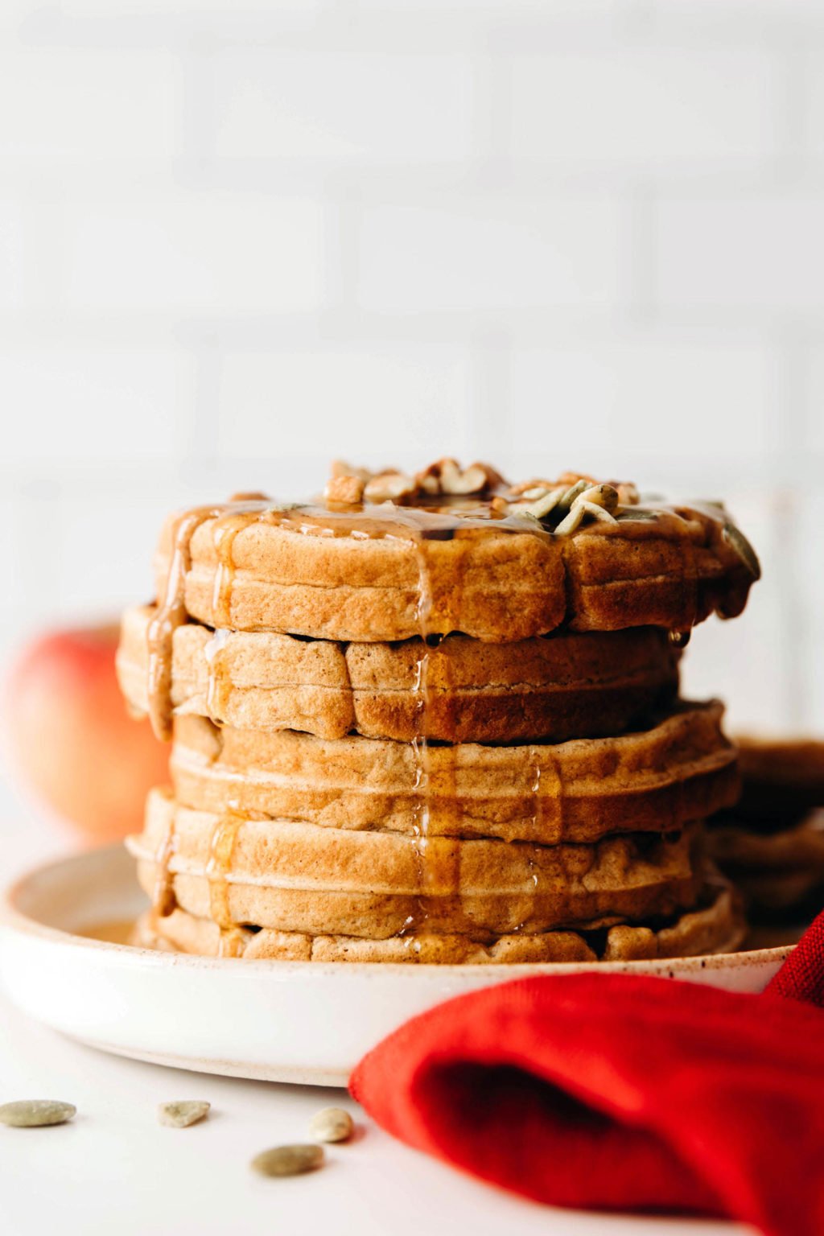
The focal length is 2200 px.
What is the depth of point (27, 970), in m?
0.404
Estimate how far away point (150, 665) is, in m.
0.416
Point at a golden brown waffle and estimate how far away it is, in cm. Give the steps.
Location: (459, 950)
Opposite edges: (133, 941), (741, 936)
Apparent span = sqrt((741 - 133)^2 + (941 - 936)^2) = 608 px
Real span ≈ 11.0 cm
Distance from the camera = focal length * real span / apparent span = 2200 * 11.0 / 608 = 39.8 cm
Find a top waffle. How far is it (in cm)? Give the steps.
Location: (446, 564)
Opposite edges: (159, 574), (747, 549)
Apparent span = sqrt((747 - 159)^2 + (574 - 549)^2) = 589 px
Real span ≈ 10.6 cm
Distance from the camera = focal length * real span / apparent span = 2200 * 10.6 / 589 = 39.6 cm
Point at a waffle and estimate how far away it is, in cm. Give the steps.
Location: (434, 722)
Opposite edges: (157, 732), (720, 707)
Apparent span = sqrt((720 - 157)^2 + (732 - 707)^2) = 564 px
Real span ≈ 10.2 cm
Distance from the camera = focal length * real span / apparent span = 2200 * 10.2 / 564 = 39.8 cm
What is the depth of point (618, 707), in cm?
41.0
